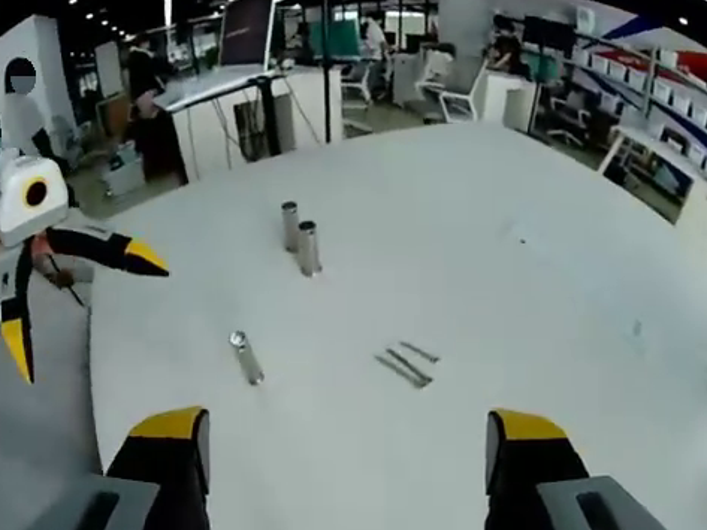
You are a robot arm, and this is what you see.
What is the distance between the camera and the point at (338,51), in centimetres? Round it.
About 153 centimetres
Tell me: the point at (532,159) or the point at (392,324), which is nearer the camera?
The point at (392,324)
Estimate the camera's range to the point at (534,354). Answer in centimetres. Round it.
About 28 centimetres
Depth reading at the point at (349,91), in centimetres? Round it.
About 261 centimetres
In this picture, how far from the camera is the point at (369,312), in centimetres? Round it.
About 33 centimetres
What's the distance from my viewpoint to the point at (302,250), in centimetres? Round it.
About 34 centimetres
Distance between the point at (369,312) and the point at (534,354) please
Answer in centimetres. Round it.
About 18 centimetres
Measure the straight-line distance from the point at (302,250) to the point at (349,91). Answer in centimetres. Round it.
About 277 centimetres
